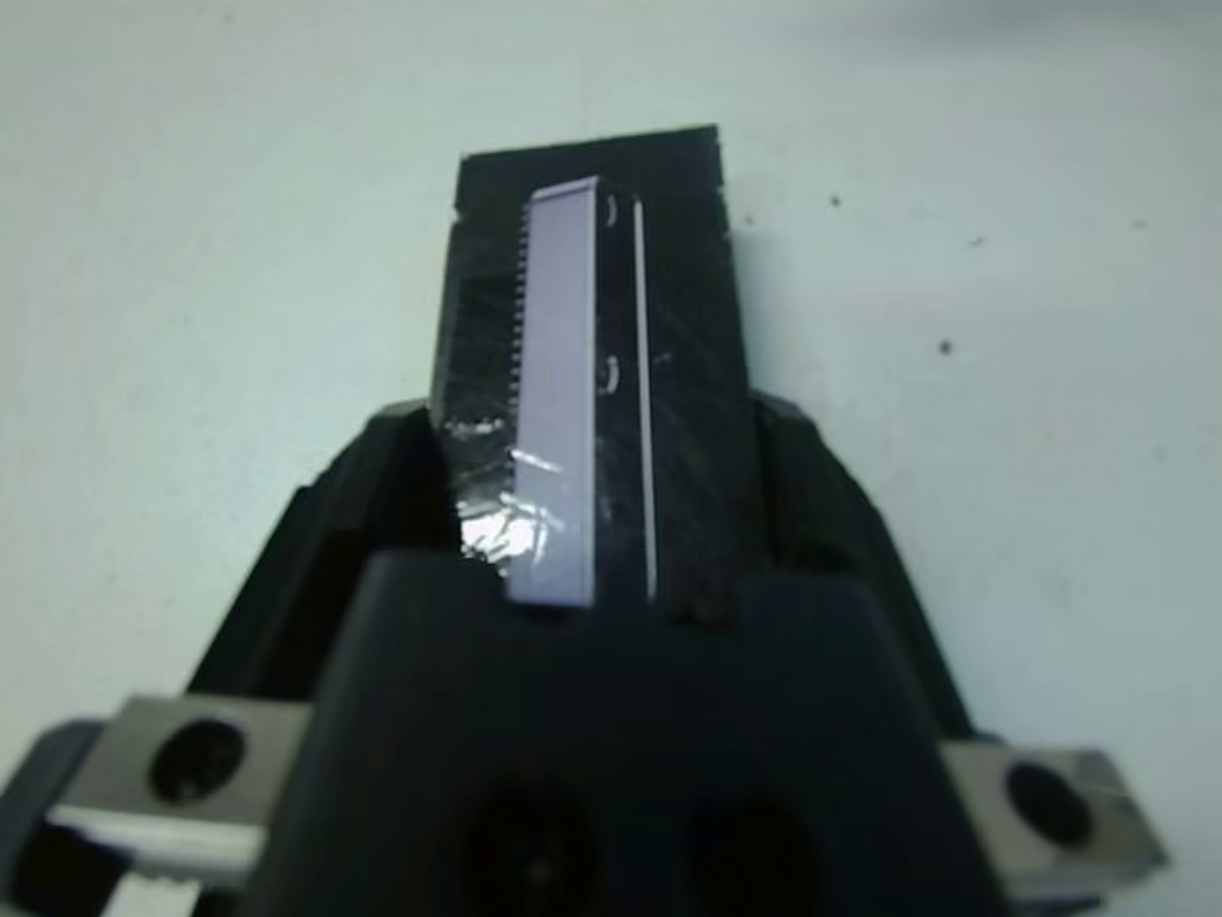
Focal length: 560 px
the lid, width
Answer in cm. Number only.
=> 5.3
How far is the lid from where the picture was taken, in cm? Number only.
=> 9.5
